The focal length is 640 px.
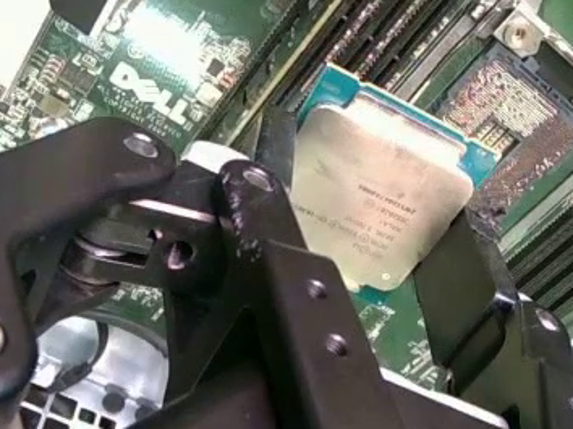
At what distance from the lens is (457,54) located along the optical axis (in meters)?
0.198

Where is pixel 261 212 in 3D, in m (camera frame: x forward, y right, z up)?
(0.102, -0.004, 0.000)

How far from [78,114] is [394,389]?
0.160 meters

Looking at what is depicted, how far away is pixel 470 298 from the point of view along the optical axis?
13.0cm

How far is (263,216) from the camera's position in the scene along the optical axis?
101mm

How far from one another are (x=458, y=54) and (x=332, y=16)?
42 millimetres

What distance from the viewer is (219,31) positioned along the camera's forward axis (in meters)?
0.196

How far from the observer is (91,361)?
11.19 inches

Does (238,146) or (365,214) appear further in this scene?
(238,146)

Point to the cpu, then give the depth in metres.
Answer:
(381, 185), 0.143 metres

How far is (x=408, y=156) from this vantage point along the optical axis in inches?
5.46

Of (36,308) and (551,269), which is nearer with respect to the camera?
(36,308)

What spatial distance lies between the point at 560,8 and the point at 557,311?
0.124m

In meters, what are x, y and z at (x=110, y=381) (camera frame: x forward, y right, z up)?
(0.301, -0.081, -0.078)

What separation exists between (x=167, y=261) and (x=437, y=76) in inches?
5.04

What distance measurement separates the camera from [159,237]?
10.5cm

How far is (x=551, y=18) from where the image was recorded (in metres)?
0.191
